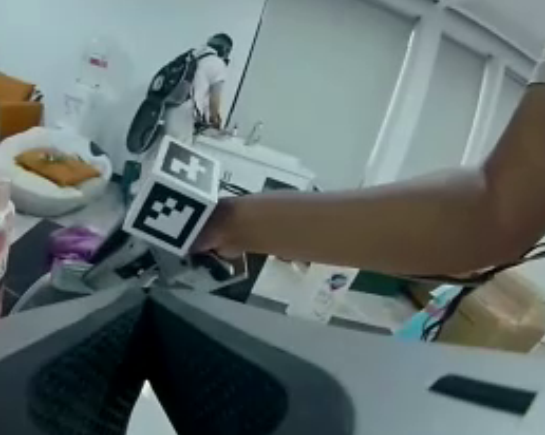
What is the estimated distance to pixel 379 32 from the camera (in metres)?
3.03

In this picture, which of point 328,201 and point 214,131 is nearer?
point 328,201

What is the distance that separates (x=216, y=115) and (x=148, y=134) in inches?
22.06

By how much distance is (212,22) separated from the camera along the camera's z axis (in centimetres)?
256.7

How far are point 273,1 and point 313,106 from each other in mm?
1100

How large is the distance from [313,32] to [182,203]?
10.454 ft

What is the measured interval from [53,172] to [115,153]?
112.5 centimetres

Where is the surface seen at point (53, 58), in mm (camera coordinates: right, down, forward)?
(-2045, -1513, 2313)

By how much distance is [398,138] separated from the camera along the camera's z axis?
129.45 inches

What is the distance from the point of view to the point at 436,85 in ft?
10.76

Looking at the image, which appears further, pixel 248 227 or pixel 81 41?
pixel 81 41

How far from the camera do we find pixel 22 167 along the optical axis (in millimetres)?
1711

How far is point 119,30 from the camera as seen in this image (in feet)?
7.82

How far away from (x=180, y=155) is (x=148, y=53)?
2855mm

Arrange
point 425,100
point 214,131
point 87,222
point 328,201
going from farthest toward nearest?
point 425,100 > point 214,131 > point 87,222 > point 328,201

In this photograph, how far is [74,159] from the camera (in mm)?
1986

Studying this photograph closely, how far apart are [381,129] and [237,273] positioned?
11.054 ft

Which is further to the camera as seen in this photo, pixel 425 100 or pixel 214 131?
pixel 425 100

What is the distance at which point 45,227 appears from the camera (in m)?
0.53

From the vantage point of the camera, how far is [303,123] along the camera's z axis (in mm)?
3196

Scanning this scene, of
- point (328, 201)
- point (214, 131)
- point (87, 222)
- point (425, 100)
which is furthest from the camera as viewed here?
point (425, 100)

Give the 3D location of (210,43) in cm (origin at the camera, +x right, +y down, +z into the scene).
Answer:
(-42.4, -138.3, 229.9)

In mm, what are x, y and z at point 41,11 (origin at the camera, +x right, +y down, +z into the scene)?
(-2141, -1985, 2093)
